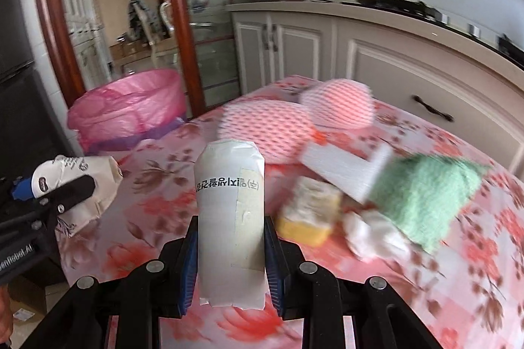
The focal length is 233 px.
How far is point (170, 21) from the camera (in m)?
2.94
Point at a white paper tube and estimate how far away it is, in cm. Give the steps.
Position in the image: (231, 215)
Edges: (198, 225), (263, 223)
Size in pixels = √((263 - 198)² + (225 - 223)²) = 65 px
True size ≈ 3.2 cm
Distance from the camera = focal length · true size / size in pixels = 233 · 3.2 / 65 = 11.5 cm
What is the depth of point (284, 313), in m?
0.06
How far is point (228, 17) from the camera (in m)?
1.30
